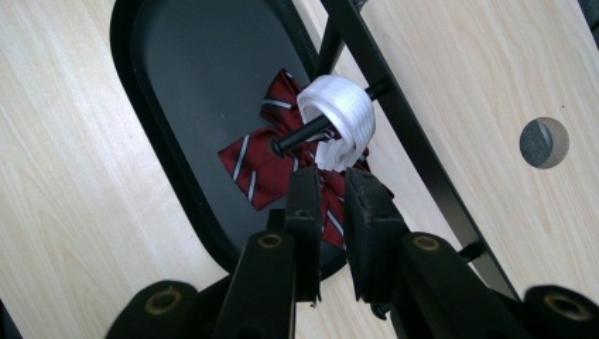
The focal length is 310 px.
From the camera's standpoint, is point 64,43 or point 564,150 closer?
point 64,43

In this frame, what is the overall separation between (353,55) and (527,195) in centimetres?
28.6

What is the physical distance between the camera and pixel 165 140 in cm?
27.7

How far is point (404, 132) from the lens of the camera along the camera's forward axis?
0.107 meters

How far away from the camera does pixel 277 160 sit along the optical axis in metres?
0.279

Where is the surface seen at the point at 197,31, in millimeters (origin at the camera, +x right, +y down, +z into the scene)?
(-91, -123, 274)

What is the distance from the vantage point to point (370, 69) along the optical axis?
0.334 ft

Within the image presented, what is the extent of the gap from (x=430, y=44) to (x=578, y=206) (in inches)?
8.55

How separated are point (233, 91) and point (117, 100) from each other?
0.346ft

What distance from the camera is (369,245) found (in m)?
0.073

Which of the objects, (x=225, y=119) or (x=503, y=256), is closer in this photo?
(x=225, y=119)

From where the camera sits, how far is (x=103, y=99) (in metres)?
0.276

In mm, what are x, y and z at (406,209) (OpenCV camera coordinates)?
(102, 39, 293)

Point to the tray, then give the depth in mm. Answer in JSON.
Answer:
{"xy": [184, 72], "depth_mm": 275}

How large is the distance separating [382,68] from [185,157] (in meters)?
0.226

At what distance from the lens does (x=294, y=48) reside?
27.8 cm

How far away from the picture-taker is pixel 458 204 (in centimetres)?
9.8

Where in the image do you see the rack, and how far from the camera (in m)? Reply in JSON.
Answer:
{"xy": [401, 119], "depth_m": 0.102}
